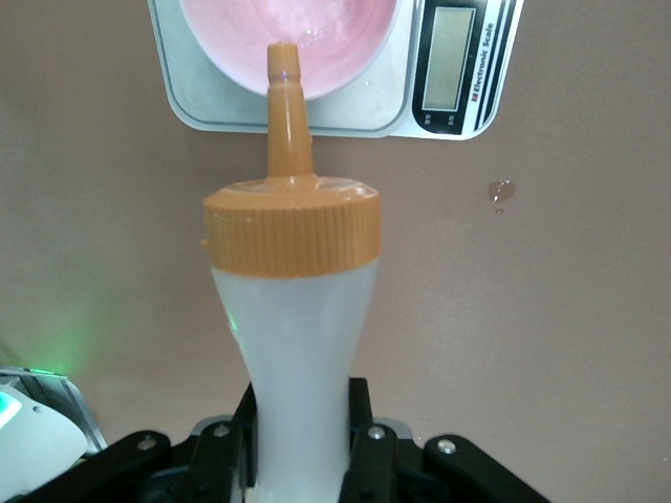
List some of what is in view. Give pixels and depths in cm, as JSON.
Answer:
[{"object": "orange cap", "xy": [291, 225], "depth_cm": 10.2}]

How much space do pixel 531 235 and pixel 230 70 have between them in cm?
25.3

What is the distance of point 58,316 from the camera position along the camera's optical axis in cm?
42.2

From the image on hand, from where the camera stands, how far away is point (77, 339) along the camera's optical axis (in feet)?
1.443

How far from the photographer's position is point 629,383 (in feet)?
1.270

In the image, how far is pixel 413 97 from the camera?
24.3 cm

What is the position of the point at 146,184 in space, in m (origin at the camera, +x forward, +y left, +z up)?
(0.321, 0.153, 0.054)

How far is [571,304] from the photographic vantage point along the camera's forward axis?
1.124 ft

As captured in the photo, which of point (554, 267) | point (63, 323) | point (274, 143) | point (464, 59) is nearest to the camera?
point (274, 143)

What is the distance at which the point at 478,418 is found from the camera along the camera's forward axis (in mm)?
440

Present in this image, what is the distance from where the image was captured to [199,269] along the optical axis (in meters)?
0.365

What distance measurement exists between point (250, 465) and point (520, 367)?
33.8cm

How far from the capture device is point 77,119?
0.972 ft

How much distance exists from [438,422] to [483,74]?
14.46 inches

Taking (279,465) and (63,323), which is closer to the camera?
(279,465)

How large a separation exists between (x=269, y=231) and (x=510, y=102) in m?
0.221

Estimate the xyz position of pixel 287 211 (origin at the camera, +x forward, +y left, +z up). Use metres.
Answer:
(0.101, 0.012, 0.010)

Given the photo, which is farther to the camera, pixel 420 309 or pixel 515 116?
pixel 420 309
